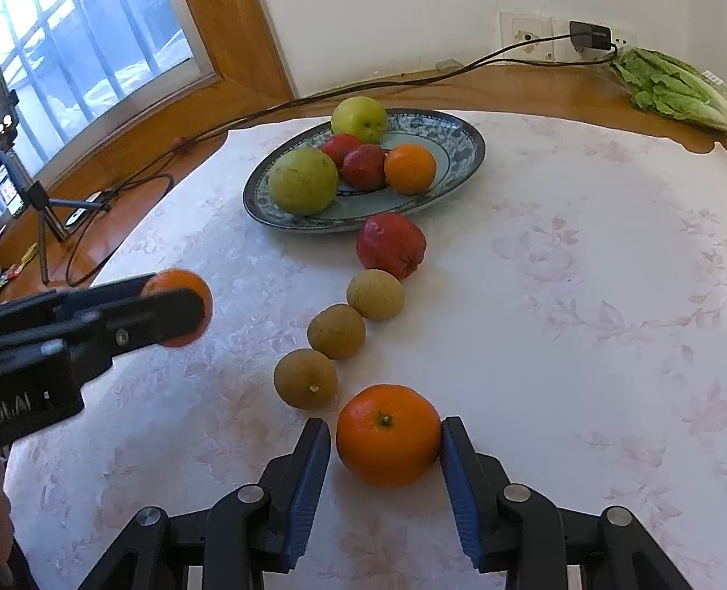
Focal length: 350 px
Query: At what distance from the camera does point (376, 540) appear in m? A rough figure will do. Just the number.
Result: 0.10
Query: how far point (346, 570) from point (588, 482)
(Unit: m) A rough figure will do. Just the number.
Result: 0.09
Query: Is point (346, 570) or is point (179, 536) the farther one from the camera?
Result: point (346, 570)
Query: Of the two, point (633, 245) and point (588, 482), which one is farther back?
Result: point (633, 245)
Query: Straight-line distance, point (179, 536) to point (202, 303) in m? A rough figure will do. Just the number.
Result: 0.09
